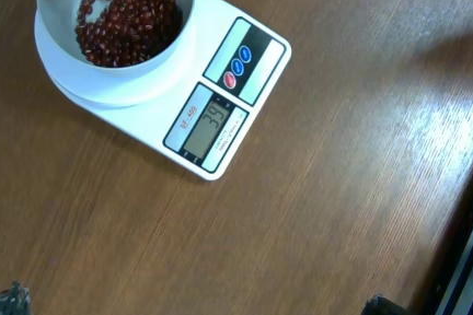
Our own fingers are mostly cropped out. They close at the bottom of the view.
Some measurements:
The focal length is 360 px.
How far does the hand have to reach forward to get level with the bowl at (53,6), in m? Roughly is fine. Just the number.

0.25

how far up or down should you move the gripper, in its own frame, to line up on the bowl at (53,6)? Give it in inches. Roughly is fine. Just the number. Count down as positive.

-3

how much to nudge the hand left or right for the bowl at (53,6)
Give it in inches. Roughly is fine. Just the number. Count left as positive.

5

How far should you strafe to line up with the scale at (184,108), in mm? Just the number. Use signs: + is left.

15

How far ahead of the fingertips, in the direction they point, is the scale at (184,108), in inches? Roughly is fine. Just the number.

10

